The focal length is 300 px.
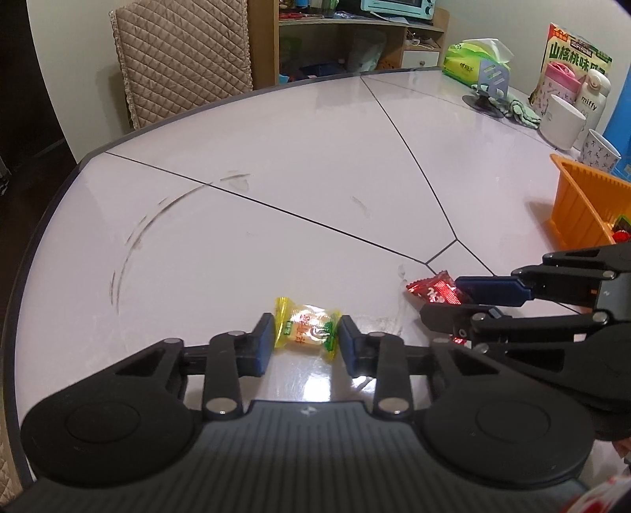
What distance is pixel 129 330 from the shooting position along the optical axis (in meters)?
0.169

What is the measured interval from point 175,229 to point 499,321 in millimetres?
233

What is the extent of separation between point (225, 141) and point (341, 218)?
0.558 ft

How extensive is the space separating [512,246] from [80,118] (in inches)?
52.32

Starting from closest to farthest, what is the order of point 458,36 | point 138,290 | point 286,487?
1. point 286,487
2. point 138,290
3. point 458,36

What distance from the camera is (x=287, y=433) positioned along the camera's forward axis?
0.052m

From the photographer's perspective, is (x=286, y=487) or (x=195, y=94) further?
(x=195, y=94)

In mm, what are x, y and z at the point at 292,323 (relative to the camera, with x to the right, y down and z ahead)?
(-9, 43, 167)

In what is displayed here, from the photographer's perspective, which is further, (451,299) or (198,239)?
(198,239)

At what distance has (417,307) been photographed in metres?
0.188

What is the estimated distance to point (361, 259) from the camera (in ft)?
0.698

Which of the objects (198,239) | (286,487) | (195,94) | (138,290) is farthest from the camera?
(195,94)

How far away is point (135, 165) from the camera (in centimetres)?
28.5

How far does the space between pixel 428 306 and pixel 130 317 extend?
198 mm

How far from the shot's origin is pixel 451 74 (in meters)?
0.539

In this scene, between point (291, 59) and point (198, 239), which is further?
point (291, 59)

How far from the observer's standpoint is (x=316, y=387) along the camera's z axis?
0.509ft

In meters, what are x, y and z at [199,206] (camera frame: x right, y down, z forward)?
(-0.094, -0.038, 0.243)

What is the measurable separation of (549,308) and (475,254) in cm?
8.7

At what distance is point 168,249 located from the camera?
213 mm

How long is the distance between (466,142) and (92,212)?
1.504 ft

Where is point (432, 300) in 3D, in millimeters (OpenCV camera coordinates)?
(80, 33, 177)

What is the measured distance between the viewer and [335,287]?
197 mm
